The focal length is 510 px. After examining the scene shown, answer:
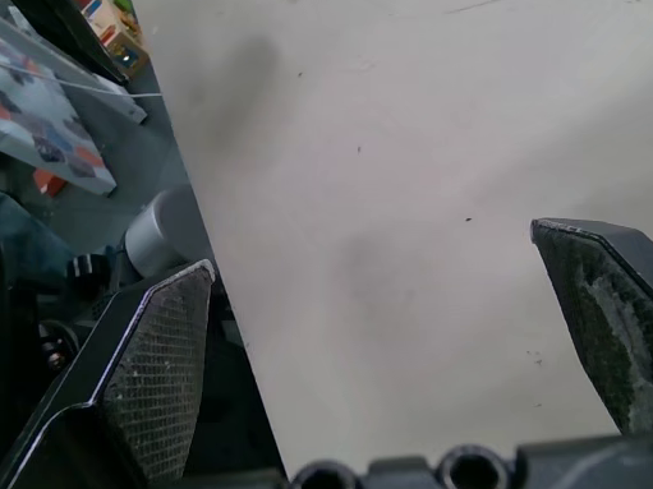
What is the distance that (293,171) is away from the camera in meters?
0.19

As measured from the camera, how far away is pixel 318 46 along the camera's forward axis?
0.683 feet

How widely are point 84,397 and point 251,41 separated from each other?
0.21 metres

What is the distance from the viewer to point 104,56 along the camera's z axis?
0.614ft

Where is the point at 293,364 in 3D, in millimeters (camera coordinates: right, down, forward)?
(-11, 39, 163)

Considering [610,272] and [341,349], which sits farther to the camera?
[341,349]

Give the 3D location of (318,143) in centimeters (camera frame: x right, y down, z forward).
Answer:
(-0.3, -3.8, 19.0)

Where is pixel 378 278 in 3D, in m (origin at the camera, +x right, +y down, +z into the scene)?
(0.016, 0.011, 0.155)

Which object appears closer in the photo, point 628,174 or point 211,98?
point 628,174

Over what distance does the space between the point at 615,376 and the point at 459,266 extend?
0.07 meters

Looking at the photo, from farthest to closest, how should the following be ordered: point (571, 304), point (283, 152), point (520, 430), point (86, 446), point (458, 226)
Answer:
point (283, 152), point (458, 226), point (520, 430), point (571, 304), point (86, 446)

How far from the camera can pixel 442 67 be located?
175 millimetres

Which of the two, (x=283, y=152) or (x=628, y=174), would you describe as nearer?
(x=628, y=174)

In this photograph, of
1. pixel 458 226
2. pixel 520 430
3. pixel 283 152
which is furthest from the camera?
pixel 283 152

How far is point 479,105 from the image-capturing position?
16.2 cm

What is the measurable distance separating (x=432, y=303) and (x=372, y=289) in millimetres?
20

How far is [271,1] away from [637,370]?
223mm

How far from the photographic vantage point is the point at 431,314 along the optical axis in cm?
14.3

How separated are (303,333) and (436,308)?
4.5 cm

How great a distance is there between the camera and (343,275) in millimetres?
163

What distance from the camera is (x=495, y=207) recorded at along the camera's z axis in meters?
0.15

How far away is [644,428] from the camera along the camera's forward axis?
0.07 metres

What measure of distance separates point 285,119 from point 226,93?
4.7cm
